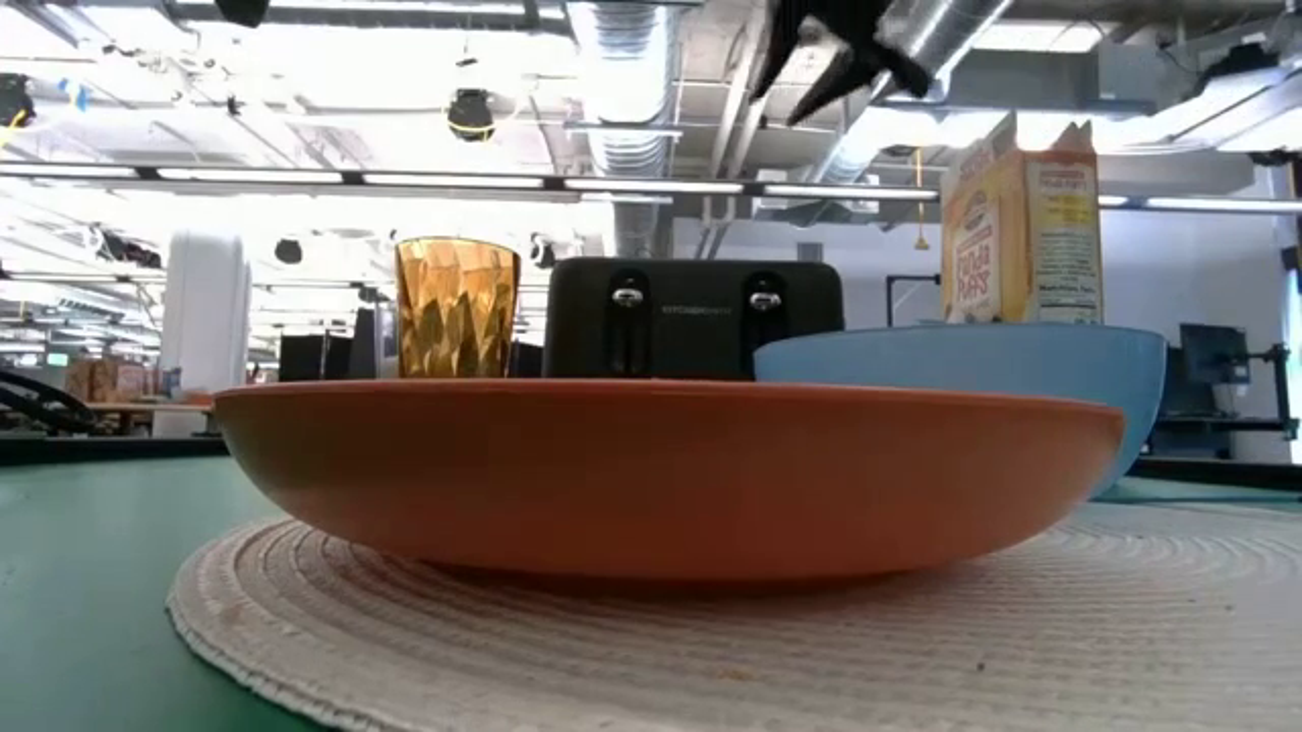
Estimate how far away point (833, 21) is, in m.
0.512
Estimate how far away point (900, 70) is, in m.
0.522
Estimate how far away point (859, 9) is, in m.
0.496
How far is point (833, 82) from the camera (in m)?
0.546
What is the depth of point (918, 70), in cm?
52.5
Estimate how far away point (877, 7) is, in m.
0.497
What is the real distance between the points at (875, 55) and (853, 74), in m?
0.034
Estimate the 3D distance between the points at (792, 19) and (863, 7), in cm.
5.2
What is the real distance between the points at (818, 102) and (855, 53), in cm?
4.5
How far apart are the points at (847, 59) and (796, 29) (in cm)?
6.3
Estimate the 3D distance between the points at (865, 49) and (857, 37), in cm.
2.2
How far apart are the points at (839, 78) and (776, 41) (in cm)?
6.3
